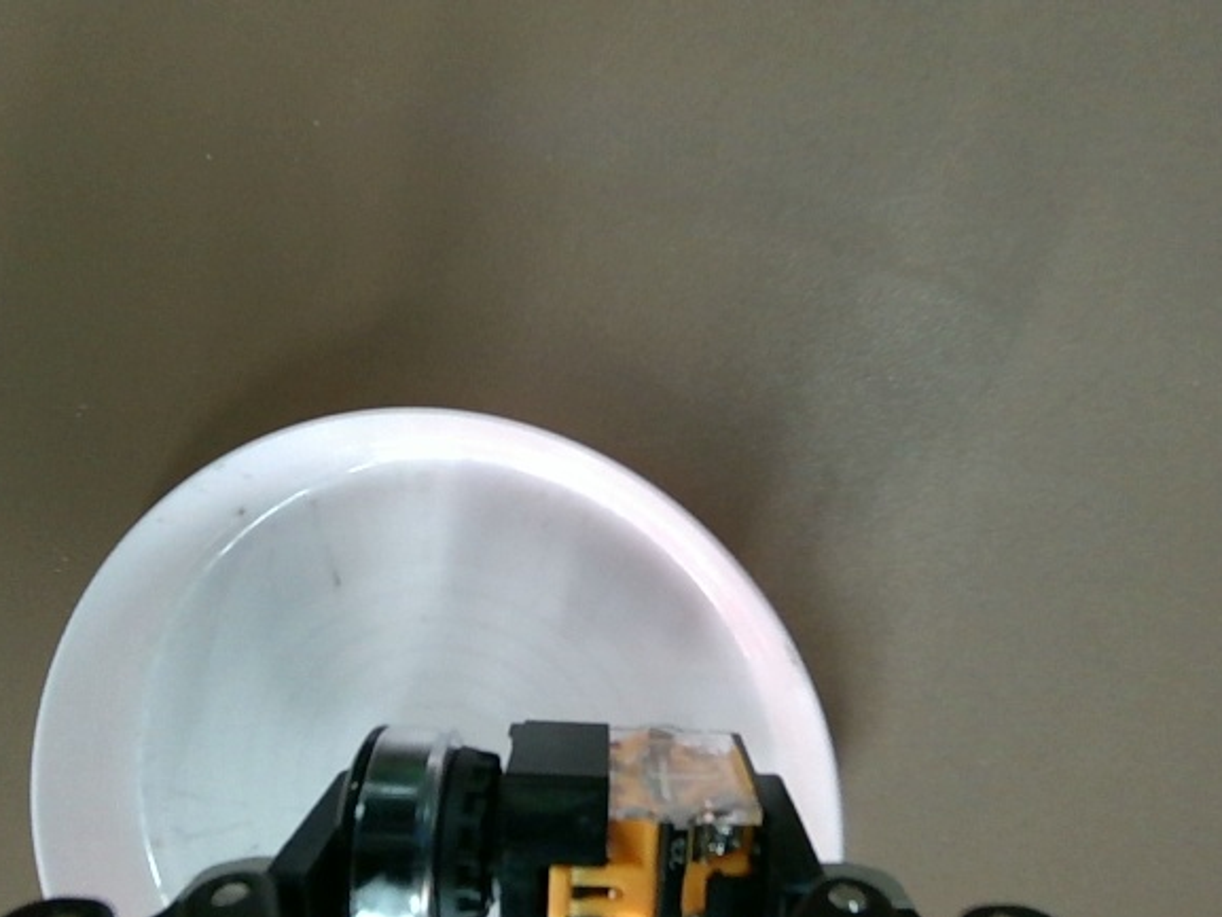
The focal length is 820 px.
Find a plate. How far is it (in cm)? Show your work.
Pixel: (443, 570)
Opposite edges: (45, 686), (777, 617)
Apparent size = sqrt((777 - 45)**2 + (686 - 617)**2) = 735 px
Physical size ~ 16.7 cm
Distance from the camera = focal length * physical size / apparent size = 820 * 16.7 / 735 = 18.6 cm
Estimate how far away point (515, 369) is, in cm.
19.1
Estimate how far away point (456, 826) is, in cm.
12.9
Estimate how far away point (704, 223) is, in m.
0.184
